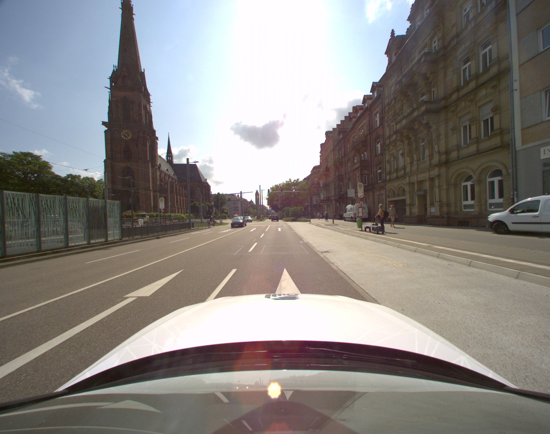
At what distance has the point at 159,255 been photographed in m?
8.58

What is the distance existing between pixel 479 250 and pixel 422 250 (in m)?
1.47

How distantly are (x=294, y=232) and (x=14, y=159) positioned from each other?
237 feet

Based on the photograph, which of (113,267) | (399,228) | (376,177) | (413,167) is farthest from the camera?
(376,177)

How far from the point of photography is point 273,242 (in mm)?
11673

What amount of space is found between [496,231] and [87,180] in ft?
357

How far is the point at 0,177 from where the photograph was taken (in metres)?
46.4

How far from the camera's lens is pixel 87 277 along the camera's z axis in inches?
218

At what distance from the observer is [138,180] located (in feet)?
220

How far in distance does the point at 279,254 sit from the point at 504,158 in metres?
14.7

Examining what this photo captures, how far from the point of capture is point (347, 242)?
34.0 ft

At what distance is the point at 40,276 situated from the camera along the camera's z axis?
5.99 meters

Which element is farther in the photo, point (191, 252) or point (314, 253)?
point (191, 252)

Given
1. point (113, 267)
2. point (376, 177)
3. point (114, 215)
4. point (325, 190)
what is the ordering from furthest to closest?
point (325, 190)
point (376, 177)
point (114, 215)
point (113, 267)

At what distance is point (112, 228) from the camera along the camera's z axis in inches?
531

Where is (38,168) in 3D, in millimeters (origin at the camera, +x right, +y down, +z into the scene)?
(-63604, -12436, 54383)

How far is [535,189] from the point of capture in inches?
421

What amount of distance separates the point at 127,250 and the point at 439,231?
17570mm

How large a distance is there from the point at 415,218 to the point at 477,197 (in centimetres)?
583

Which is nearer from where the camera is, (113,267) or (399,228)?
(113,267)

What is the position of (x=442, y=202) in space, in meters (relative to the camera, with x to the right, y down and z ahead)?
(12.98, -1.06, 16.29)

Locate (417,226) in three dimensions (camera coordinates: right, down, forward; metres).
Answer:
(11.14, 0.86, 16.49)

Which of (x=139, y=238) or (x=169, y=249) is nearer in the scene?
(x=169, y=249)
